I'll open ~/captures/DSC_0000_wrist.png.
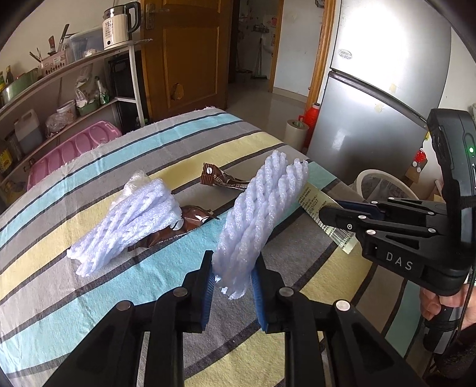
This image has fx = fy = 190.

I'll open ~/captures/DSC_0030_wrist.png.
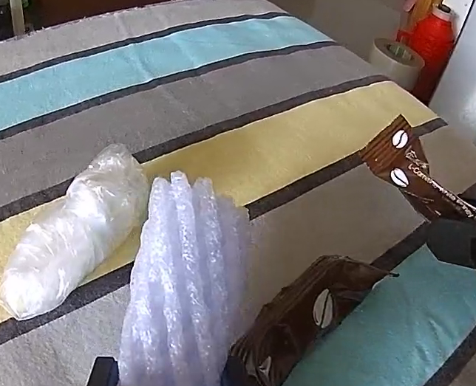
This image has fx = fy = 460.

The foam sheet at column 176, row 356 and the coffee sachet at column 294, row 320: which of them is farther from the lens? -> The coffee sachet.
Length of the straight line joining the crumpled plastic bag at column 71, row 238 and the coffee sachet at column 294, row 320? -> Roughly 8 centimetres.
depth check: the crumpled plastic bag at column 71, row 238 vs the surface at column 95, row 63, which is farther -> The surface at column 95, row 63.
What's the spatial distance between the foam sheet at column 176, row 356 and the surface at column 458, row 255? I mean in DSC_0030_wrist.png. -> Roughly 12 centimetres.
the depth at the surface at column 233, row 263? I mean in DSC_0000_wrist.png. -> Roughly 10 centimetres.
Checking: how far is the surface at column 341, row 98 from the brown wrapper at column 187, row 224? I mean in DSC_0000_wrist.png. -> Roughly 77 centimetres.
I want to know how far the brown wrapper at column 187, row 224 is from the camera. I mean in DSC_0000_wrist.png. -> Roughly 16 centimetres.
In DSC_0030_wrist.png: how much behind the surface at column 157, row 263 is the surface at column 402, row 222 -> Roughly 9 centimetres.
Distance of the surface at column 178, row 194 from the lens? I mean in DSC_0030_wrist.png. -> Roughly 13 centimetres.
